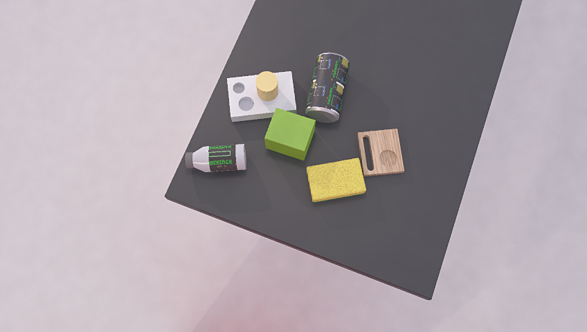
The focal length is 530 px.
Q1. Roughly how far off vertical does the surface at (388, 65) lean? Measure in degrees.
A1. 90 degrees

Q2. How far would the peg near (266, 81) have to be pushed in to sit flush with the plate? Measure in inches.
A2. 1.8 inches

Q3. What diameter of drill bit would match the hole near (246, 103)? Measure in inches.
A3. 1.2 inches

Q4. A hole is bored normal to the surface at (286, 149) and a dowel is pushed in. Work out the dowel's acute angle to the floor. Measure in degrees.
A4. 1 degree

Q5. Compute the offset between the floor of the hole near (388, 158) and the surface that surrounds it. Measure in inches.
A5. 0.3 inches

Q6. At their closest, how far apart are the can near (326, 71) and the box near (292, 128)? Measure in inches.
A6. 0.7 inches

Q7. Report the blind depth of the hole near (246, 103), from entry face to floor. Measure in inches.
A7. 0.6 inches

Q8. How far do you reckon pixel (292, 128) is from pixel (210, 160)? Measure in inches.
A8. 6.4 inches

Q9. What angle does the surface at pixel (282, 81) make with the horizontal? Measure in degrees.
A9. 0 degrees

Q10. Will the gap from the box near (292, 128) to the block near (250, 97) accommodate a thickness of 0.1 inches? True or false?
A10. true

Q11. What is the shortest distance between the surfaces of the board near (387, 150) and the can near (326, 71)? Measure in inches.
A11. 1.8 inches

